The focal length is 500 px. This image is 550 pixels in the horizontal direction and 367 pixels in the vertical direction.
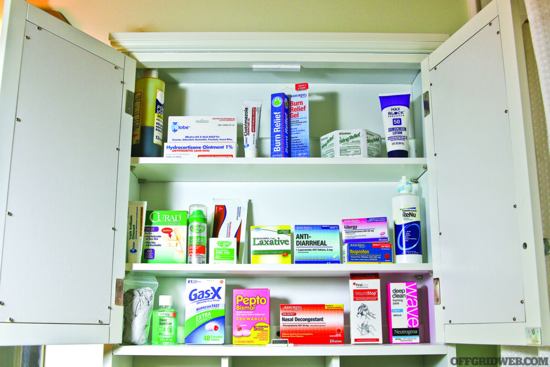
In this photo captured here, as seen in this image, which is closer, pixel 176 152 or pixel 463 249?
pixel 463 249

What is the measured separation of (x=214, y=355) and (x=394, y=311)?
50cm

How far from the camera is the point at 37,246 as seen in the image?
3.70 feet

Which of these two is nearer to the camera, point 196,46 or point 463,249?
point 463,249

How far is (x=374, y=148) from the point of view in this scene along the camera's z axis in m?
1.49

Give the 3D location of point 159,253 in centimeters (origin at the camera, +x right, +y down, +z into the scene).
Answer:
(-32, 20, 140)

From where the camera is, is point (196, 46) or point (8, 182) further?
point (196, 46)

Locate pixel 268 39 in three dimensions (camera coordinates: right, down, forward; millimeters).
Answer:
(-18, -418, 1460)

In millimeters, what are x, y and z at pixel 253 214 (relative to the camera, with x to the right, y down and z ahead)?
(-68, 98, 1565)

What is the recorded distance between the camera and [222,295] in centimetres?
138

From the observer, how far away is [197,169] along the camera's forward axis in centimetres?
146

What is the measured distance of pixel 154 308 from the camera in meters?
1.50

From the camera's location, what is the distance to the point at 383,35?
1.47 m

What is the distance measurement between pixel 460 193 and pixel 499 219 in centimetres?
17

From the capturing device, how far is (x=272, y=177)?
154cm

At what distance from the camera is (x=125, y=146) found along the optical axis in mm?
1369

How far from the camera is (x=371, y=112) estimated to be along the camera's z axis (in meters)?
1.64

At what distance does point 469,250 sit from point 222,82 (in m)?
0.92

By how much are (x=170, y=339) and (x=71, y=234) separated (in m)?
0.39

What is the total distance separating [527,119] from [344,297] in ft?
2.44

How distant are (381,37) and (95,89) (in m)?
0.82
